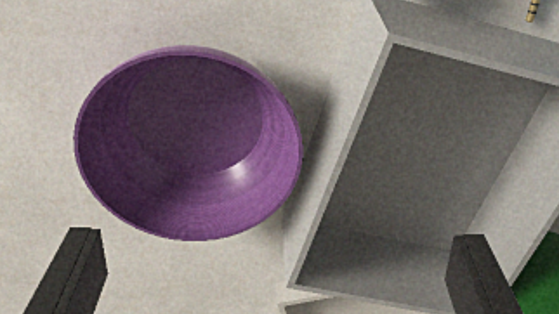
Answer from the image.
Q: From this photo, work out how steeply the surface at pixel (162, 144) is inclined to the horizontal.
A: 0 degrees.
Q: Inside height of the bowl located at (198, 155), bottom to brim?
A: 30 millimetres.
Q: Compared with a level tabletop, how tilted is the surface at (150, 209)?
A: 69 degrees.
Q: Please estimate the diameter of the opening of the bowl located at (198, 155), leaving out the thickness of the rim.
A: 92 millimetres.
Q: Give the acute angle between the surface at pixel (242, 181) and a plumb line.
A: 36 degrees.
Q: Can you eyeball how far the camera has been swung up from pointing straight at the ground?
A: 34 degrees.
